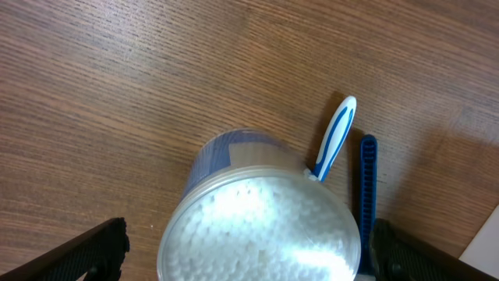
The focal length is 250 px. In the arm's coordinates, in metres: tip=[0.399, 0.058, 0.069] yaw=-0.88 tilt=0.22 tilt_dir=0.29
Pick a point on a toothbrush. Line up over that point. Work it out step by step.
Toothbrush: at (338, 128)
Spot straight below the gripper: (246, 224)
Gap right in the picture ≈ 0.065 m
Gap up in the picture ≈ 0.024 m
Picture right, in the arm's axes = (cos(yaw), sin(yaw)) = (cos(-0.88), sin(-0.88)) = (0.637, -0.771)
Picture up, in the arm's axes = (-sin(yaw), cos(yaw)) = (0.771, 0.637)
Move = gap right × picture right + gap up × picture up = 0.065 × (0.637, -0.771) + 0.024 × (0.771, 0.637) = (0.060, -0.035) m
New position = tip + move = (0.399, 0.058) + (0.060, -0.035) = (0.459, 0.023) m
Distance to move = √(0.060² + (-0.035)²) = 0.069 m
Lined up before moving (within 0.02 m)? 0.069 ≥ 0.02, so no
